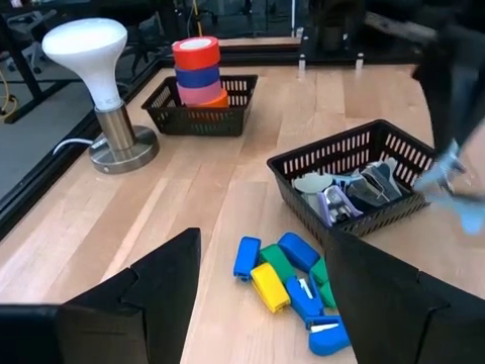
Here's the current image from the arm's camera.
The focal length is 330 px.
(1) If I poke the lamp on its left side, will it slide toward the centre of the photo?
Solution: Yes.
(2) Counting objects from the left edge of the photo, would the tape be counted before the lamp?
Solution: No.
